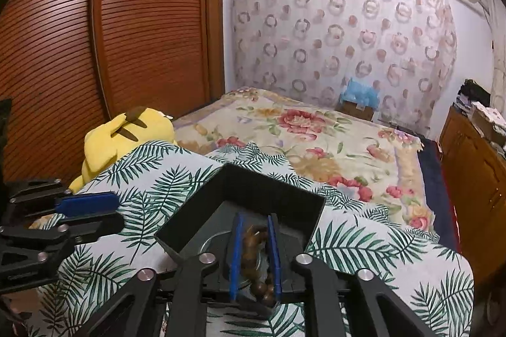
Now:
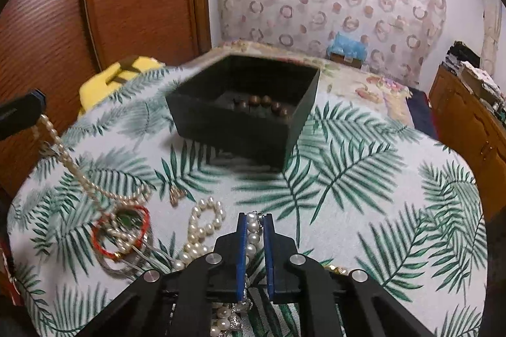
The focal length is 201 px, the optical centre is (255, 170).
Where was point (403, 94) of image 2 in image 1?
[415, 146]
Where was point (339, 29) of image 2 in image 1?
[352, 74]
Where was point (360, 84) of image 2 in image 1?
[372, 140]
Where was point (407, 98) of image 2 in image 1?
[419, 152]
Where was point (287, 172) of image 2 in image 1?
[274, 319]
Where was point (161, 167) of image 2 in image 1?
hidden
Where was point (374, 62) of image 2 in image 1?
[386, 109]
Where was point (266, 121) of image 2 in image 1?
[252, 302]
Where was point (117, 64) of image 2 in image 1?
[123, 116]
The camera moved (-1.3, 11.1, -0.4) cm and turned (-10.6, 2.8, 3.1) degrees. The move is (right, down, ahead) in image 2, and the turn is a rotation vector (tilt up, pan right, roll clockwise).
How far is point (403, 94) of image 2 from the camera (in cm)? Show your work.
Same point in image 1: (415, 146)
Lens distortion: too large to triangulate
Depth ≈ 92.1 cm
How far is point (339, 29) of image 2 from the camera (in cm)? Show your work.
Same point in image 1: (352, 74)
Lens distortion: too large to triangulate
Depth ≈ 143.5 cm
